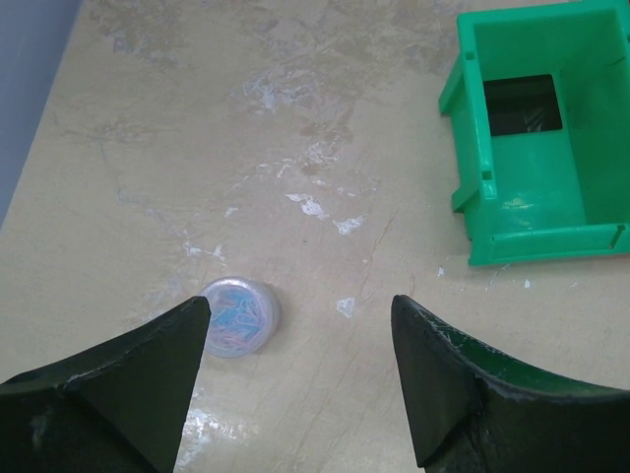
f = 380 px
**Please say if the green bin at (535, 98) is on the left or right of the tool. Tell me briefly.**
Right, that's it.

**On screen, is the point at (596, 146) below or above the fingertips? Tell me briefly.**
The point at (596, 146) appears above the fingertips in the camera image.

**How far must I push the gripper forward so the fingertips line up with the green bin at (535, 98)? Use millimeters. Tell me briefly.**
Around 238 mm to go.

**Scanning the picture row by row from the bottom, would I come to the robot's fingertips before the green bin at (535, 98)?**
Yes.

